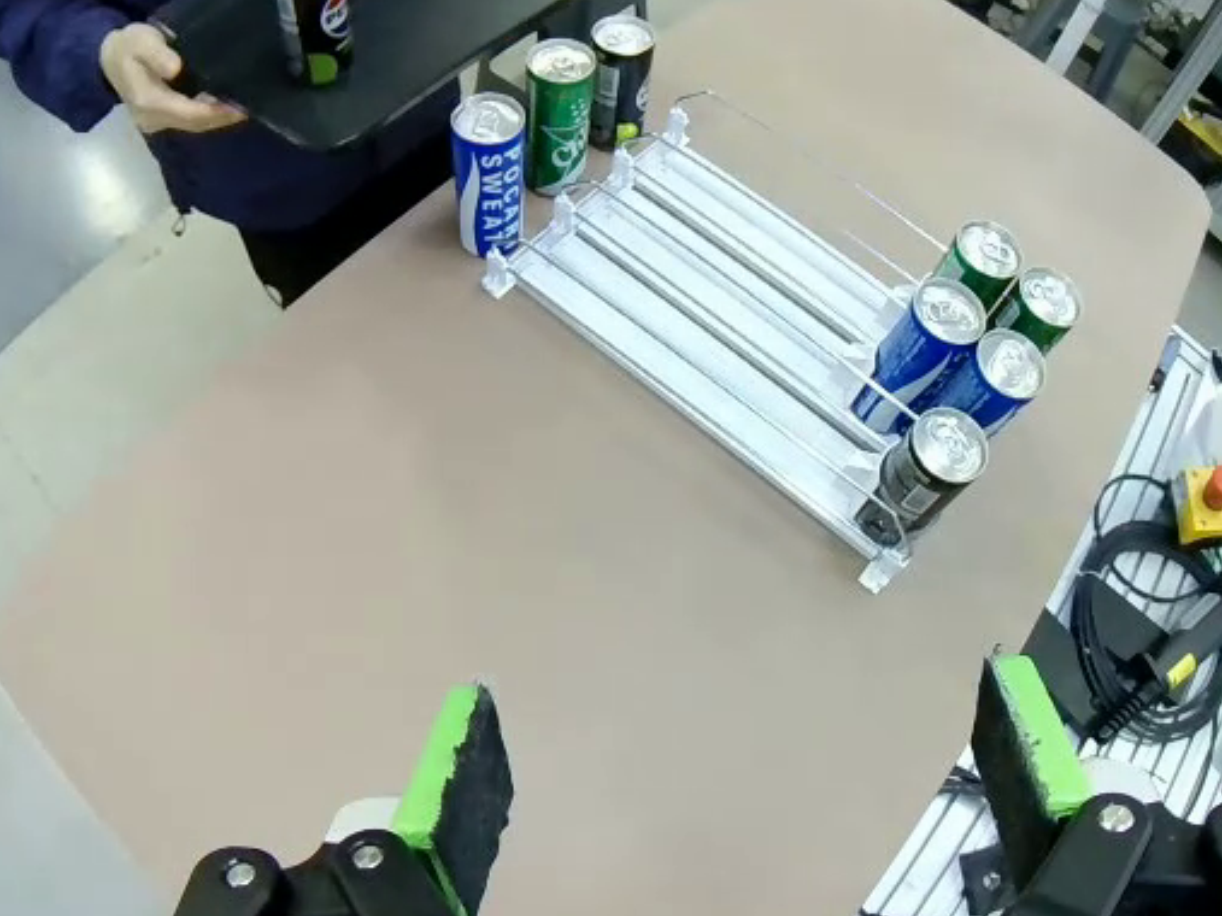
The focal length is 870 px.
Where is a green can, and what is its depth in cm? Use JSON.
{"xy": [562, 66], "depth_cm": 60.3}
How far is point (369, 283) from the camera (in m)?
0.650
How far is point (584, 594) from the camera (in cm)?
57.6
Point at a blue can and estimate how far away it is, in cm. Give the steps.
Position in the image: (488, 121)
Edges: (456, 174), (521, 174)
Size in the image = 521 - 456 = 65 px
Real size ≈ 4.7 cm
Distance from the camera = focal length · real size / size in the image = 870 · 4.7 / 65 = 62.9 cm
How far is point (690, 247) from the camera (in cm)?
70.4
